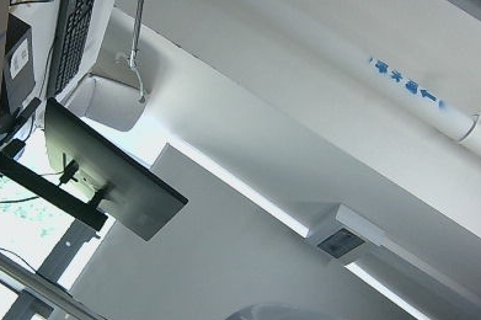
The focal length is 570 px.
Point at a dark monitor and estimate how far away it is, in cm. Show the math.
Pixel: (106, 176)
Edge pixels: (44, 130), (166, 221)
Size in the image = √((166 − 44)² + (221 − 130)²) = 152 px
Real size ≈ 31.2 cm
Distance from the camera = focal length × real size ÷ size in the image = 570 × 31.2 ÷ 152 = 117.0 cm
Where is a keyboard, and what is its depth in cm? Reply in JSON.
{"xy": [76, 5], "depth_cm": 126.2}
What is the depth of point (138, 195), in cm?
113.6
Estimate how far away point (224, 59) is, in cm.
242.4
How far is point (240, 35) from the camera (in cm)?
249.0
